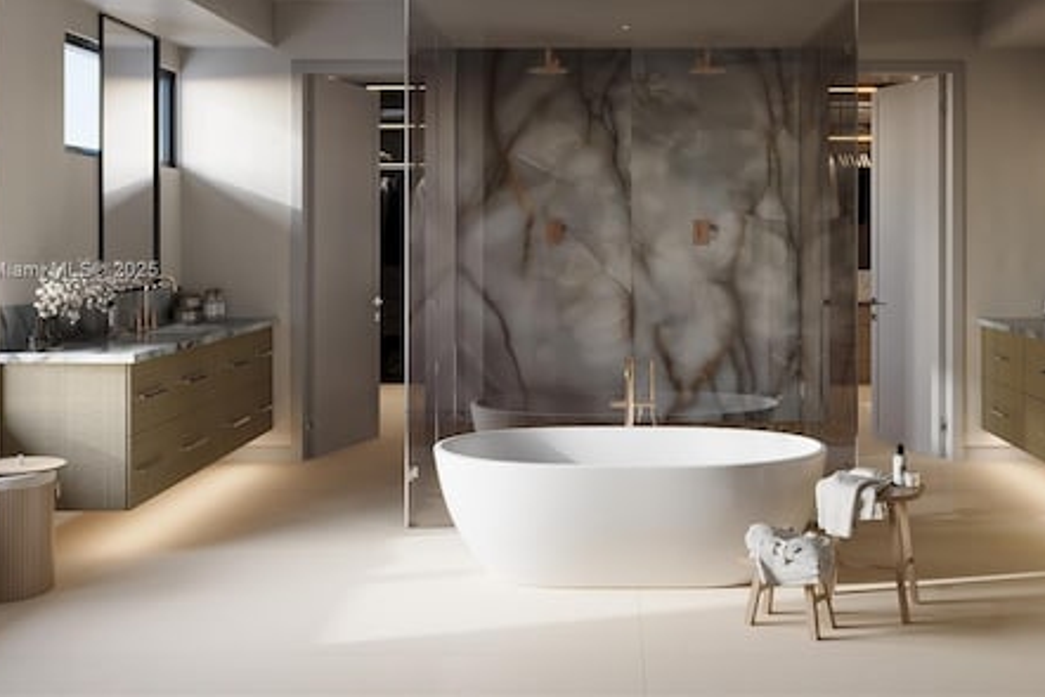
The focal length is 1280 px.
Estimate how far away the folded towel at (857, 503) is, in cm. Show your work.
Opposite edges: (815, 485), (888, 485)
True span ≈ 24.4 cm
Span in the image = 888 - 815 = 73 px
Distance = focal length · true span / span in the image = 1280 · 24.4 / 73 = 427.8 cm
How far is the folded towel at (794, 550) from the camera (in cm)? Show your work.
Opposite edges: (748, 554), (833, 554)
True span ≈ 26.9 cm
Span in the image = 833 - 748 = 85 px
Distance = focal length · true span / span in the image = 1280 · 26.9 / 85 = 405.1 cm
